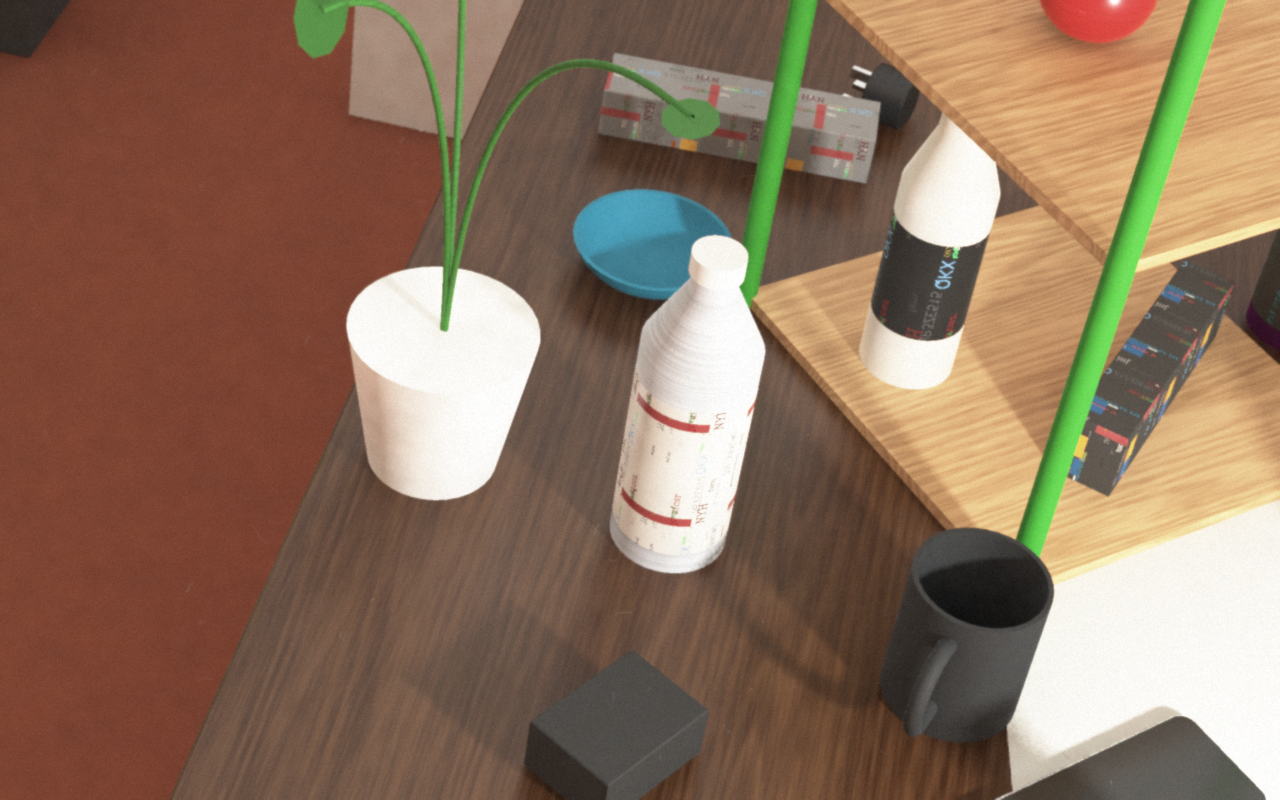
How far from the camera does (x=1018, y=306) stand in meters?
1.630

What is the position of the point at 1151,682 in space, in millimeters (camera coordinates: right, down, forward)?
(290, 160, 1404)

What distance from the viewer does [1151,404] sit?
1498mm

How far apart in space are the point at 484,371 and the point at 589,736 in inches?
8.84

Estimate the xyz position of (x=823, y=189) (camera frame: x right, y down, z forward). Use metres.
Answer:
(0.127, -0.146, 1.715)

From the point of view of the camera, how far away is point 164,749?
2155 millimetres

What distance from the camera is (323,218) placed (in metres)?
2.726

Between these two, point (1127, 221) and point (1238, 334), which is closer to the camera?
point (1127, 221)

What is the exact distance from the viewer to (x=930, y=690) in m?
1.289

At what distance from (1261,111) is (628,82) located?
0.484m

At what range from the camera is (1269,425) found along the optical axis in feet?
5.158

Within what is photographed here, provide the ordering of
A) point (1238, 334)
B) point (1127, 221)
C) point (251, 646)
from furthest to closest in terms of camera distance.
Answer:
point (1238, 334) → point (251, 646) → point (1127, 221)

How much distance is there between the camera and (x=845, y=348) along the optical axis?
1576 millimetres

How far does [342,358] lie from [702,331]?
1.287 meters

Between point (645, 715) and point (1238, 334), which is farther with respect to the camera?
point (1238, 334)

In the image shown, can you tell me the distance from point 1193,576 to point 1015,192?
373mm

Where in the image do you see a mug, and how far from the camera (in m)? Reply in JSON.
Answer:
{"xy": [958, 658], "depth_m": 1.309}

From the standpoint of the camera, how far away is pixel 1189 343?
154.6cm
